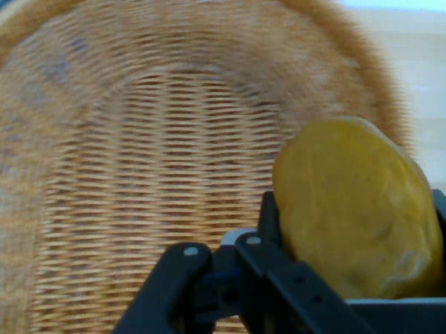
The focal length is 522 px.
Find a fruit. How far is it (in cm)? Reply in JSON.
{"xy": [357, 213], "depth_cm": 14.5}
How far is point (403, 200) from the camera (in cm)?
14.6
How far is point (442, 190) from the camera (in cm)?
35.8
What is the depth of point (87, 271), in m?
0.319
